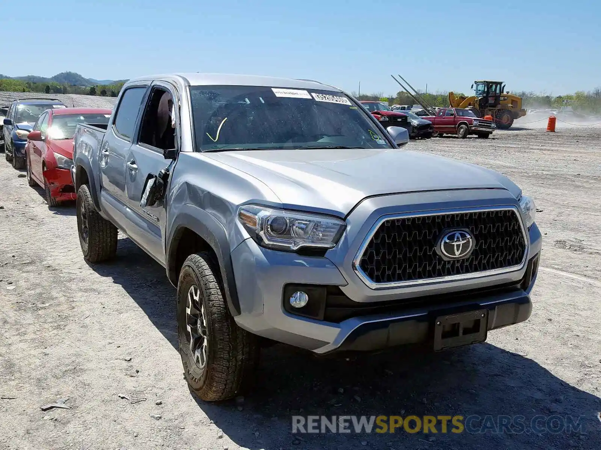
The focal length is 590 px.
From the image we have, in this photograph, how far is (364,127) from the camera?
464 cm

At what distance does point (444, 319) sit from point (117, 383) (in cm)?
205

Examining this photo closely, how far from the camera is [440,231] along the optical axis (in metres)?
2.94

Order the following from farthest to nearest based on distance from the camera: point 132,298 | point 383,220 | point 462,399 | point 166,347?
point 132,298 > point 166,347 > point 462,399 > point 383,220

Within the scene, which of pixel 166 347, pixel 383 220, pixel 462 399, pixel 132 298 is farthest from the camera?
pixel 132 298

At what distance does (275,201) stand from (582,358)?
8.61ft

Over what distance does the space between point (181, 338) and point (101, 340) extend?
990 millimetres

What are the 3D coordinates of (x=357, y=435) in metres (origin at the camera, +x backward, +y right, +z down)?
(-3.13, 0.30, 1.12)

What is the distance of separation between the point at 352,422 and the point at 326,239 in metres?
1.14

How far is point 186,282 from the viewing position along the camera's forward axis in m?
3.46

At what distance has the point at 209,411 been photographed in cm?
332

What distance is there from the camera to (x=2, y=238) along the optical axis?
24.5ft

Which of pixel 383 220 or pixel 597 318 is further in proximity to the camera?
pixel 597 318

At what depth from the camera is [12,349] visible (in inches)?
162

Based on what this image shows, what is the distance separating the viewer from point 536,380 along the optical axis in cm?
378

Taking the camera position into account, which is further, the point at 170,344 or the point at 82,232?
the point at 82,232

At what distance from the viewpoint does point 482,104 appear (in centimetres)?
3972

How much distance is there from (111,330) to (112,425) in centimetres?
141

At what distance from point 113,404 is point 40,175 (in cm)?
797

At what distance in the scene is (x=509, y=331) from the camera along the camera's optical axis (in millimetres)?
4578

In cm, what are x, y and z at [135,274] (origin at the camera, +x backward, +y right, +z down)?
(-593, -166, 50)

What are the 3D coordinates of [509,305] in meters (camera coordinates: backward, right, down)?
(-3.12, 1.10, 0.43)
